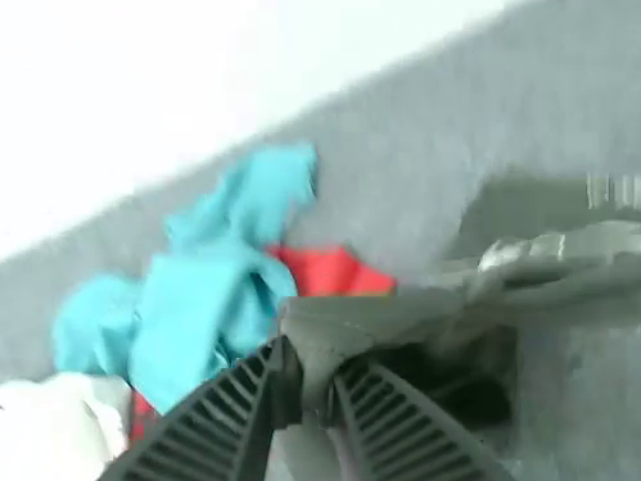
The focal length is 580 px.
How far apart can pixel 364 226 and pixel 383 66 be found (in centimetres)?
17.3

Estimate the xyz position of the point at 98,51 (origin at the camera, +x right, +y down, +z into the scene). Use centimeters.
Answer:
(-16.9, -14.4, 45.3)

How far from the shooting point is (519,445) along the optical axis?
345 millimetres

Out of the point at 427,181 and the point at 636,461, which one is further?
the point at 427,181

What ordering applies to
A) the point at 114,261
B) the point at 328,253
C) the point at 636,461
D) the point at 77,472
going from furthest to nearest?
the point at 114,261 → the point at 328,253 → the point at 77,472 → the point at 636,461

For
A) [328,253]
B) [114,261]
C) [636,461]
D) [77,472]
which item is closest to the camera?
[636,461]

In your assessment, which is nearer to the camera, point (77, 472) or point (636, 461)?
point (636, 461)

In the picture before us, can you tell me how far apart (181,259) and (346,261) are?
11.4 cm

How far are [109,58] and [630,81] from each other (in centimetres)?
41.3

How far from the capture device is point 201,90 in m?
0.502

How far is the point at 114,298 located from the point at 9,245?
169mm

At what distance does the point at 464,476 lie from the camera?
0.086 metres

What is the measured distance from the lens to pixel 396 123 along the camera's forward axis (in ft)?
1.663

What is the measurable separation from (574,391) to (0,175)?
475 millimetres

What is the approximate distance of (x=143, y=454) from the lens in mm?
92

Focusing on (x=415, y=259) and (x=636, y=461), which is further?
(x=415, y=259)

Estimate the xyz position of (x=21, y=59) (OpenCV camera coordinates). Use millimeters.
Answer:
(-220, -133, 439)

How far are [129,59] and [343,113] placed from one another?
7.28 inches

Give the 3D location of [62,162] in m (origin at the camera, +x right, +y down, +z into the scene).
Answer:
(-0.222, -0.067, 0.508)

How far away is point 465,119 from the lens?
489mm

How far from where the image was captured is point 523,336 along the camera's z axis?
379 mm

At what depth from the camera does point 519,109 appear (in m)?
0.479

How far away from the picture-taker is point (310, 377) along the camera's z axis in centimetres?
12.5
